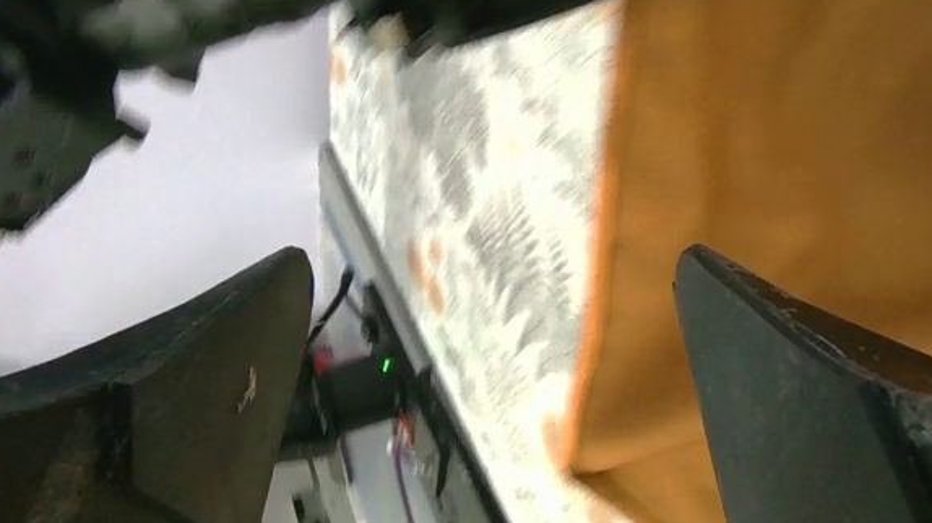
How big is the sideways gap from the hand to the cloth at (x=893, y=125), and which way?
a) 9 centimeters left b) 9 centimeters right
b
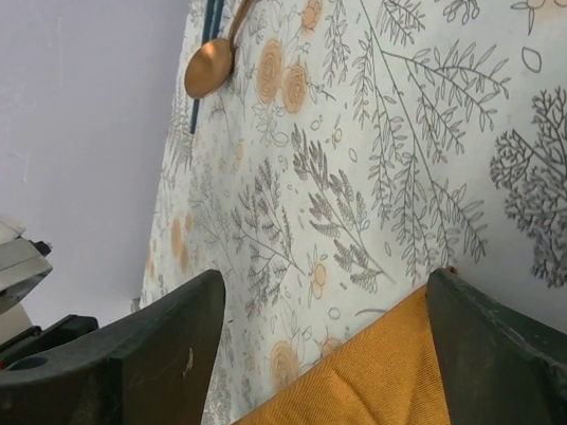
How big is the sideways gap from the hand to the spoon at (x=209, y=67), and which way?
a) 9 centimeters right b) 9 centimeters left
b
